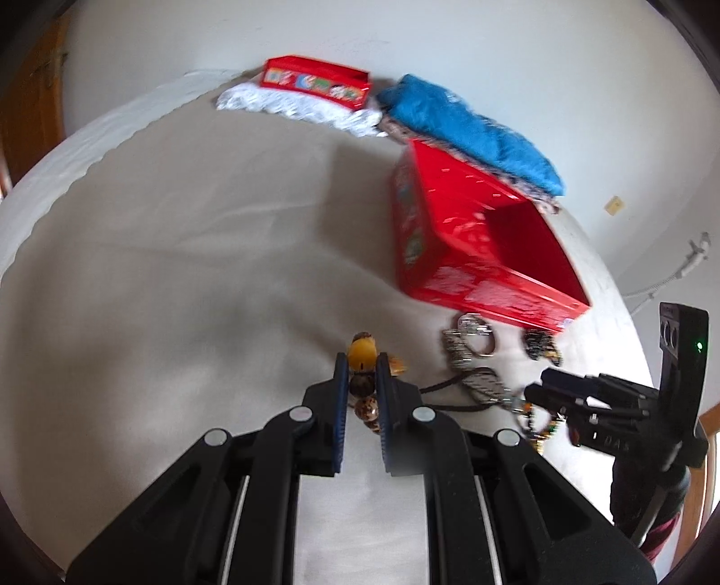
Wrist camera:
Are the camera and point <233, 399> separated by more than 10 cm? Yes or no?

yes

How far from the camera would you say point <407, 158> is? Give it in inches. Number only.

12.0

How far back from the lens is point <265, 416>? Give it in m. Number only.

0.148

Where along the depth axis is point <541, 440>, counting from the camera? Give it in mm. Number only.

201

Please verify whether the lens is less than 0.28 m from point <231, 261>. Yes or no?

yes

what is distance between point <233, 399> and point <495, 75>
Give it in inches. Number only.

36.6

